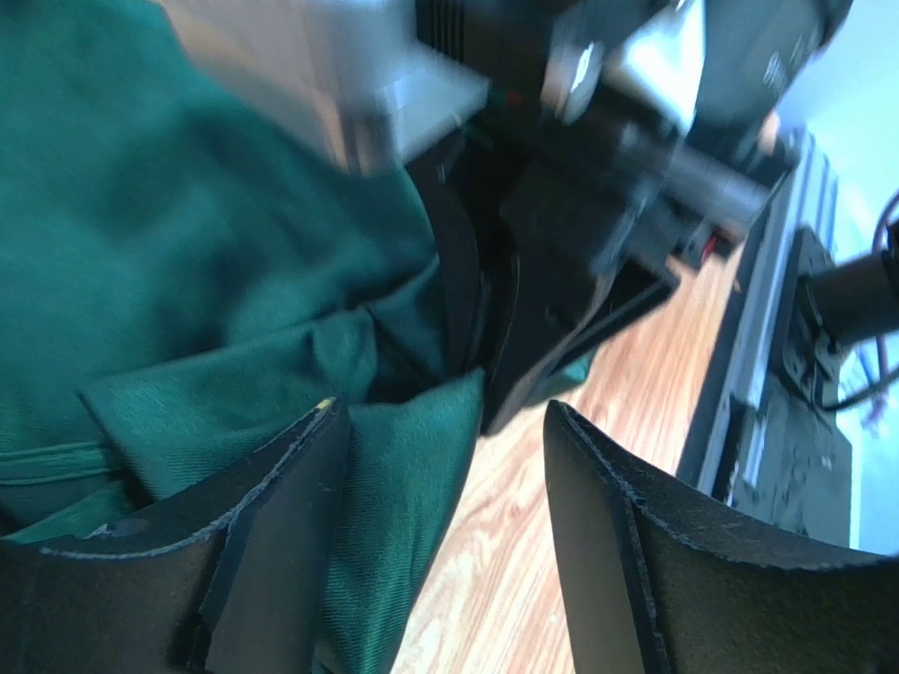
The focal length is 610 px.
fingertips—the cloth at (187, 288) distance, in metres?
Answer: 0.089m
